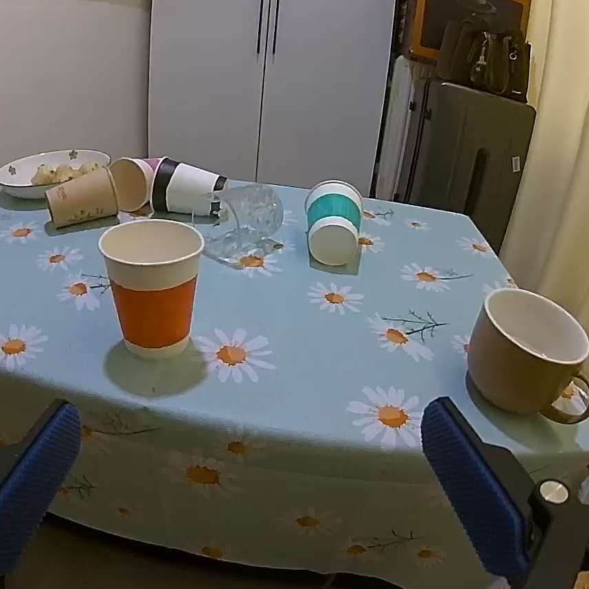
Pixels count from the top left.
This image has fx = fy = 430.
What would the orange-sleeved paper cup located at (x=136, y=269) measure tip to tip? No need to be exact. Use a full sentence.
The longest visible dimension of the orange-sleeved paper cup located at (x=136, y=269) is 11 cm.
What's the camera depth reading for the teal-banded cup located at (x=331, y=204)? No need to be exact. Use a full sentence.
The estimated depth of the teal-banded cup located at (x=331, y=204) from the camera is 47 cm.
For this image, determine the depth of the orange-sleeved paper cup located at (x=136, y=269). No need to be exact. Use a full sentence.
In this image, the depth of the orange-sleeved paper cup located at (x=136, y=269) is roughly 27 cm.
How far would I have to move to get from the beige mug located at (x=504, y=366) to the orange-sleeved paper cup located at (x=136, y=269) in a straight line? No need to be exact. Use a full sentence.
From the beige mug located at (x=504, y=366) to the orange-sleeved paper cup located at (x=136, y=269) it is 27 cm.
